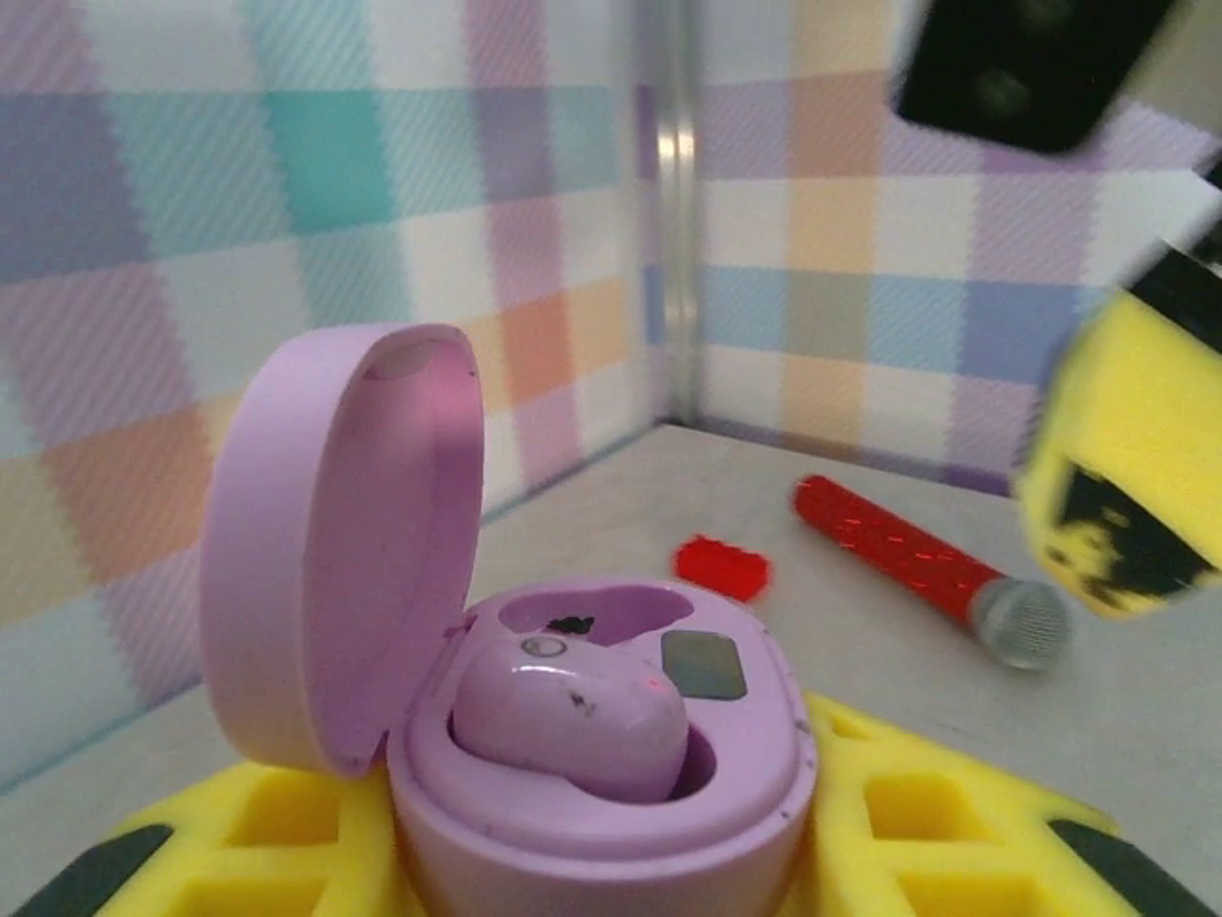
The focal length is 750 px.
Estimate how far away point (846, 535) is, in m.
0.55
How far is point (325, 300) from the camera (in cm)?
52.2
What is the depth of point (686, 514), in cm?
63.9
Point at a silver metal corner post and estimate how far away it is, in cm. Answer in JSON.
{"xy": [673, 211], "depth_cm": 79.2}
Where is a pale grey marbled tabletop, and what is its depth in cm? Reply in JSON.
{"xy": [1146, 707], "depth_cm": 39.9}
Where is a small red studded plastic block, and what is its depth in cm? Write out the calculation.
Pixel: (722, 566)
Edge pixels: (677, 550), (768, 585)
Apparent size = sqrt((768 - 677)**2 + (585 - 550)**2) = 97 px
Actual size ~ 6.9 cm
Depth = focal length * actual size / apparent size = 750 * 6.9 / 97 = 53.4 cm
